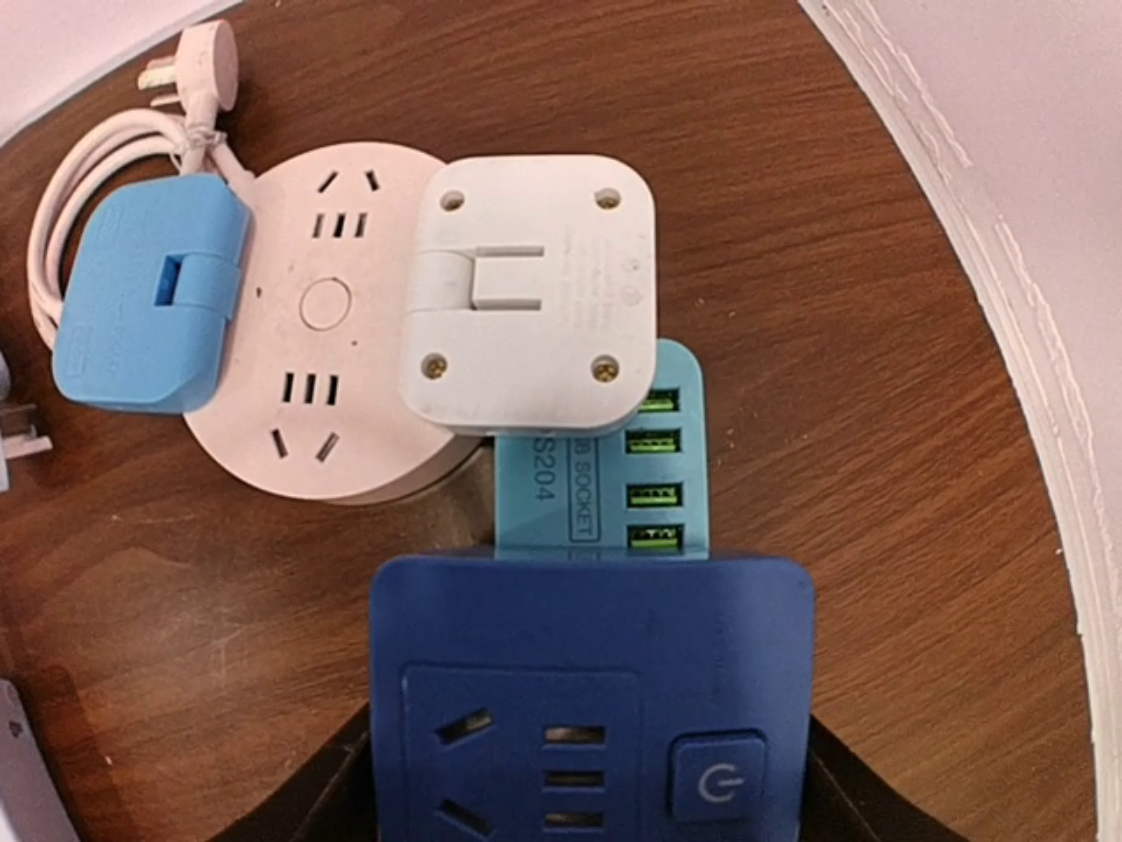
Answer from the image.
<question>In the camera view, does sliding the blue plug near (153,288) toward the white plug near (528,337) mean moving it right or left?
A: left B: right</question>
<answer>B</answer>
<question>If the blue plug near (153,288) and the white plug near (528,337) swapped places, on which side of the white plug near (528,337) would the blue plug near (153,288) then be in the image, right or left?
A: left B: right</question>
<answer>B</answer>
